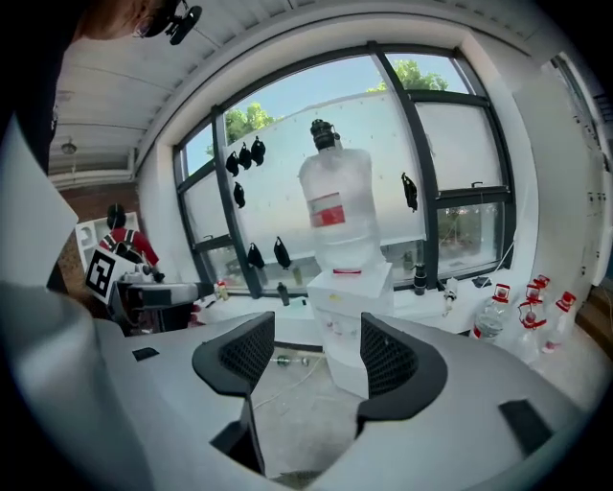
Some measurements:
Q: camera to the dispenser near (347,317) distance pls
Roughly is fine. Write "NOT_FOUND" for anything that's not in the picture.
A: Roughly 50 cm.
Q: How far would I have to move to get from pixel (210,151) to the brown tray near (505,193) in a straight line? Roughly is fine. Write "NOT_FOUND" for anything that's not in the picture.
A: NOT_FOUND
